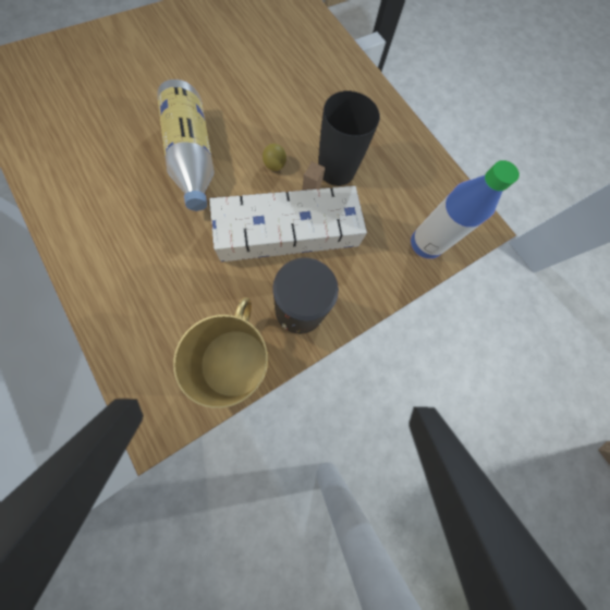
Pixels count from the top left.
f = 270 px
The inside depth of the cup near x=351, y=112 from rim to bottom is 10.2 cm.
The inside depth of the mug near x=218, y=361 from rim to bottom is 8.6 cm.
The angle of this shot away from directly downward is 15 degrees.
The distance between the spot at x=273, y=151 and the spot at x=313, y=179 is 8.5 cm.
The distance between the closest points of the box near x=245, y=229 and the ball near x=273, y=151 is 6.4 cm.
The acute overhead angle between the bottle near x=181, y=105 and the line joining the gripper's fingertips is 75 degrees.
